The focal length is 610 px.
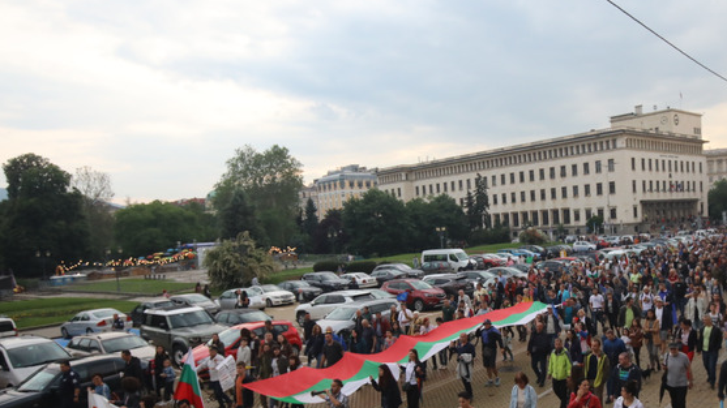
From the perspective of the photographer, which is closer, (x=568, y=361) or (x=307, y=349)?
(x=568, y=361)

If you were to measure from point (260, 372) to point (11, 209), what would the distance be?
71.5 meters

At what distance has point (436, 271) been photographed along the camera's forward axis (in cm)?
4243

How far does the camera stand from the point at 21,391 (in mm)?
14252

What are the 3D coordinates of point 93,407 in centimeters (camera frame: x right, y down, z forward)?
(-498, 385, 1206)

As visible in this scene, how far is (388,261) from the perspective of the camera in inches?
2286

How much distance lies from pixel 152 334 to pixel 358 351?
29.3 feet

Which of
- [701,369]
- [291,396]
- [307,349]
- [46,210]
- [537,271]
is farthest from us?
[46,210]

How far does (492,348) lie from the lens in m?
14.1

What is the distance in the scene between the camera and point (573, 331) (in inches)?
495

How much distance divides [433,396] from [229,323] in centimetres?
1082

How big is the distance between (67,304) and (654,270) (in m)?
35.7

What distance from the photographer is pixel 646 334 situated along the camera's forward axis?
1318 centimetres

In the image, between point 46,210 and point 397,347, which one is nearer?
point 397,347

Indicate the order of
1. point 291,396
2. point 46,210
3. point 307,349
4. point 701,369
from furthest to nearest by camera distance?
1. point 46,210
2. point 307,349
3. point 701,369
4. point 291,396

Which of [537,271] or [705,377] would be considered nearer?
[705,377]

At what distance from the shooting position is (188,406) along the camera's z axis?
32.5ft

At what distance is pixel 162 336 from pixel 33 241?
57725mm

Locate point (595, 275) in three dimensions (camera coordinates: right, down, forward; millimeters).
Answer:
(9431, 2899, 23588)

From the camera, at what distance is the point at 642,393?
12.0 meters

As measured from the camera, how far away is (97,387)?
1276cm

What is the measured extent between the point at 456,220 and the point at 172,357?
58.8m

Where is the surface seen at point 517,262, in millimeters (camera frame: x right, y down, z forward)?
(11417, 4353, 43958)
